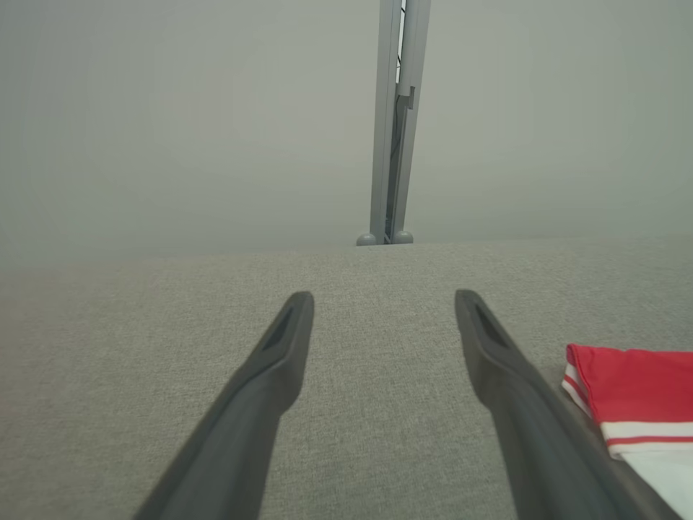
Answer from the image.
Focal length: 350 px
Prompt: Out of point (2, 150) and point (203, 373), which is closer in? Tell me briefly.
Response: Should be point (203, 373).

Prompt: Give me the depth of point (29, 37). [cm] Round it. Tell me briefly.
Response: 52 centimeters.

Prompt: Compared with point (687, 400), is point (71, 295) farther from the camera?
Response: yes

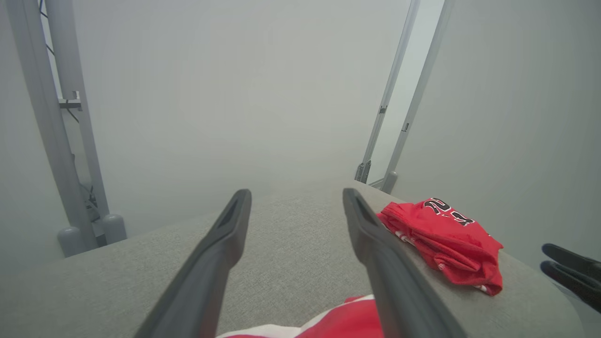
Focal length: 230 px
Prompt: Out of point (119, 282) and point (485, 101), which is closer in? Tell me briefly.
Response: Should be point (119, 282).

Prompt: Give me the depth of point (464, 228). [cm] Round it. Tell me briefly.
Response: 35 centimeters.

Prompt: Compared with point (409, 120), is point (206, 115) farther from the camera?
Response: no

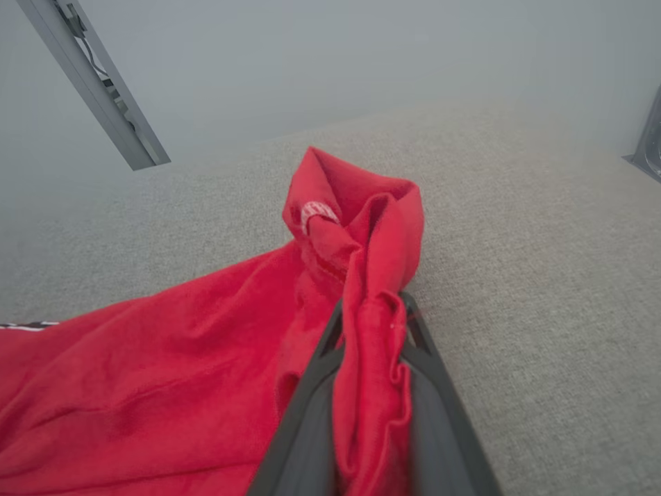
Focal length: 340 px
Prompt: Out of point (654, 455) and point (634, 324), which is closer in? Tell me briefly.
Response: Should be point (654, 455).

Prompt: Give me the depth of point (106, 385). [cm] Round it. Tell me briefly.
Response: 14 centimeters.

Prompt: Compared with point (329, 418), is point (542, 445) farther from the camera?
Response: yes

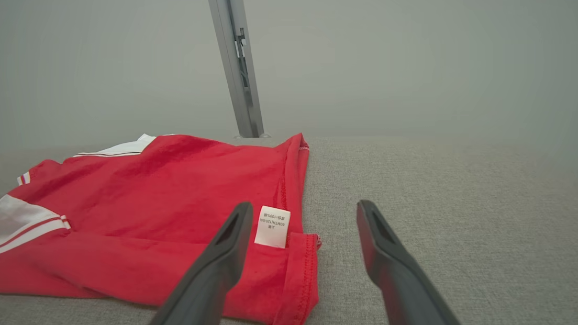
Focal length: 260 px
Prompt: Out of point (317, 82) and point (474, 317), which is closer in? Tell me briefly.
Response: Should be point (474, 317).

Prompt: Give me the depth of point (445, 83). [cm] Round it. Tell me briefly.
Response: 61 centimeters.

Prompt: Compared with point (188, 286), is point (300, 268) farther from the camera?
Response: yes

